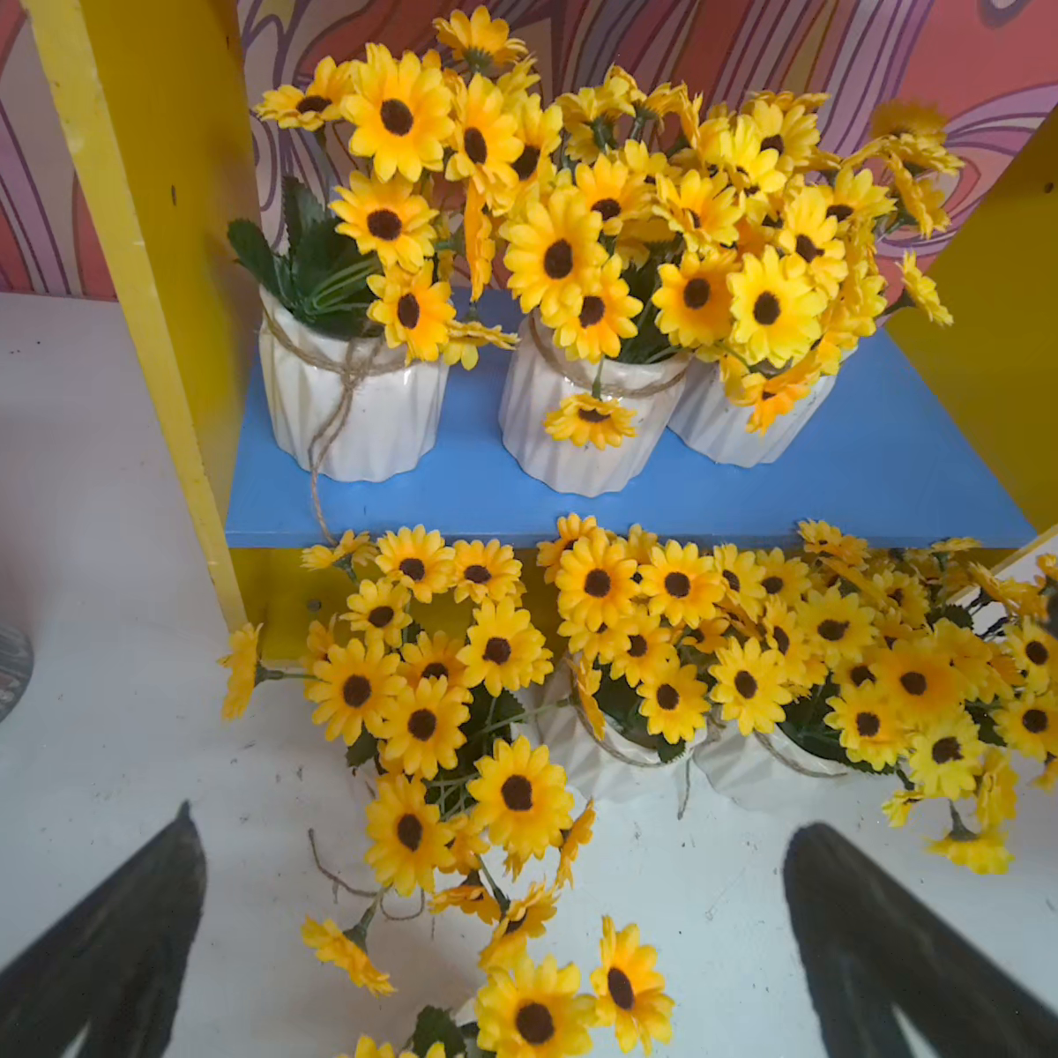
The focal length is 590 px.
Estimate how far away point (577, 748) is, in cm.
34.1
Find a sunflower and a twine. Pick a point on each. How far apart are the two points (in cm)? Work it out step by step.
Sunflower: pixel (518, 791), depth ≈ 22.6 cm
Twine: pixel (360, 368), depth ≈ 24.8 cm
Gap across the image ≈ 16.9 cm
Depth gap = 24.8 - 22.6 = 2.2 cm
Straight-line distance = √(gap across the image² + depth gap²) = √(16.9² + 2.2²) = 17.0 cm
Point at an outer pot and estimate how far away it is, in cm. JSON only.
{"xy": [383, 443], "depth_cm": 28.3}
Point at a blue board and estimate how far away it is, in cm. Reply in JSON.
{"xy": [883, 472], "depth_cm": 38.3}
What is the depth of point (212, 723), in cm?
35.8
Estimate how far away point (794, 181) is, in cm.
26.1
